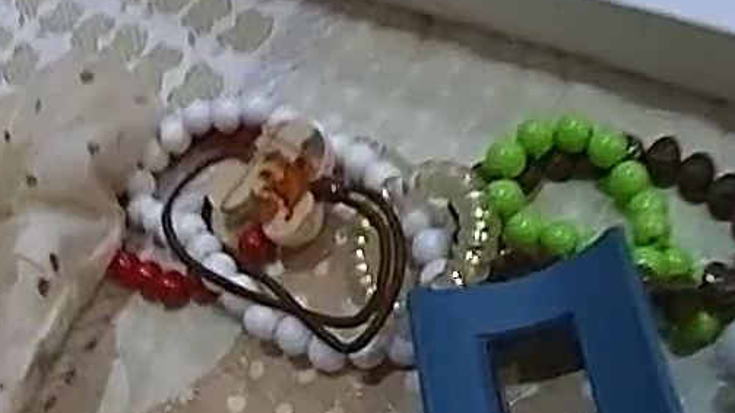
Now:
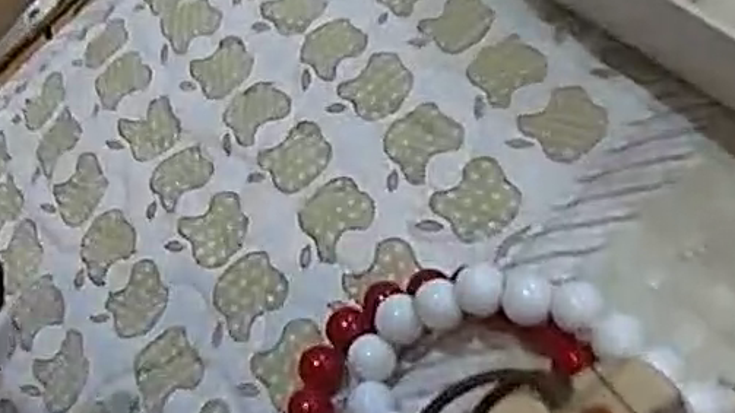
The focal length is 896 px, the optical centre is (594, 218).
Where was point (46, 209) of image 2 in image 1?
out of view
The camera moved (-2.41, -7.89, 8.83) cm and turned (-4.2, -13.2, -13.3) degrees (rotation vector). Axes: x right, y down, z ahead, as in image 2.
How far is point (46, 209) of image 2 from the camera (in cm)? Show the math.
Same point in image 1: out of view, so can't triangulate
Depth by eye ≈ 21.3 cm
